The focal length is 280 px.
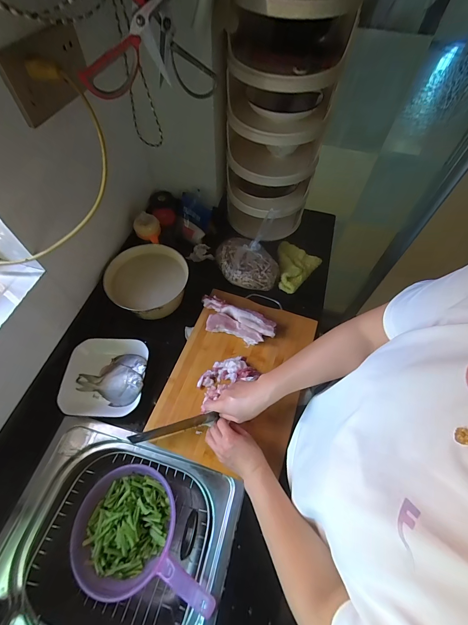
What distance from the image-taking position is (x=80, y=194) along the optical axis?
643 millimetres

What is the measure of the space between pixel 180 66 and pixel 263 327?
51.4 cm

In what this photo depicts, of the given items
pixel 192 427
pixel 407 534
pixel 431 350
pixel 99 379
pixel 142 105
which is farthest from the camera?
pixel 99 379

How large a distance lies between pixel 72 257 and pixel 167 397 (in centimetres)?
38.1

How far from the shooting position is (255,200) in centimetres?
81.2

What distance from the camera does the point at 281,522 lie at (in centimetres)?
40.3

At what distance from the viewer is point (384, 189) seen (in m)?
1.002

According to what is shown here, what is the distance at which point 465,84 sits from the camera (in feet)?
2.309

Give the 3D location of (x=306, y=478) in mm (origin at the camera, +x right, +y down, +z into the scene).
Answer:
(101, 232, 389)

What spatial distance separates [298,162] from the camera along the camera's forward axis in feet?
2.509

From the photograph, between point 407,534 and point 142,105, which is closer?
point 407,534

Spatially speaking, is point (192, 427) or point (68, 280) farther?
point (68, 280)

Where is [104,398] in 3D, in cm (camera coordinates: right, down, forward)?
(-29.0, 19.5, 63.0)

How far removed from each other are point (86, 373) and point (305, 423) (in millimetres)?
504

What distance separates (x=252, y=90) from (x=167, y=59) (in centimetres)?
23.9

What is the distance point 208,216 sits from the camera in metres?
0.893

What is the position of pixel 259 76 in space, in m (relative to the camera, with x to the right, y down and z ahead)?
(0.052, -0.477, 0.588)

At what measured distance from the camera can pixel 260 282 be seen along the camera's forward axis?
77.0 centimetres

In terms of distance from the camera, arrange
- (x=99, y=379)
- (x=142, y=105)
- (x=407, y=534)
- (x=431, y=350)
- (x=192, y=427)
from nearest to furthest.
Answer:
(x=407, y=534) < (x=431, y=350) < (x=142, y=105) < (x=192, y=427) < (x=99, y=379)

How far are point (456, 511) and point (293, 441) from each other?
329mm

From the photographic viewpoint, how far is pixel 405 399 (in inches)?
10.54

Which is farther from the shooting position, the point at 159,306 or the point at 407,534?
the point at 159,306

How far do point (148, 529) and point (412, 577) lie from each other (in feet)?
1.758
